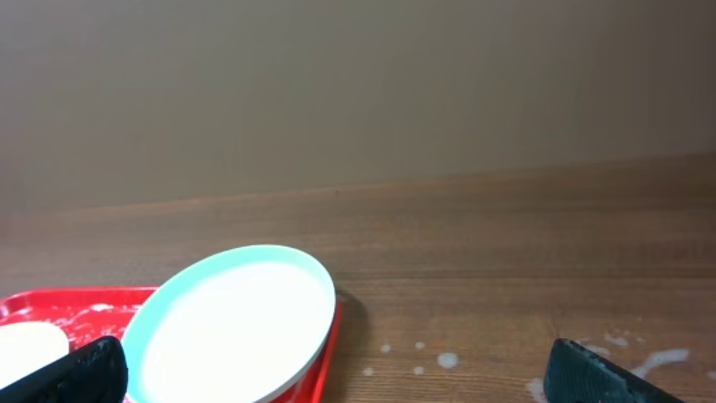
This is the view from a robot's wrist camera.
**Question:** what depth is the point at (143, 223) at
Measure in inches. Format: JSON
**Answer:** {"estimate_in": 25.3}

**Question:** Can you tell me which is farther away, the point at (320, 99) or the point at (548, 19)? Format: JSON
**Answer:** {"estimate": "point at (320, 99)"}

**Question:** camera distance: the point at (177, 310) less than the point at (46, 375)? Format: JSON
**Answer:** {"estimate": false}

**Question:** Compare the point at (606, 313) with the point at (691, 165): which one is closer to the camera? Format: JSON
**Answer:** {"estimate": "point at (606, 313)"}

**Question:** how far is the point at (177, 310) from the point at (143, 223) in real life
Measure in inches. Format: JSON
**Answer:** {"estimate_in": 11.4}

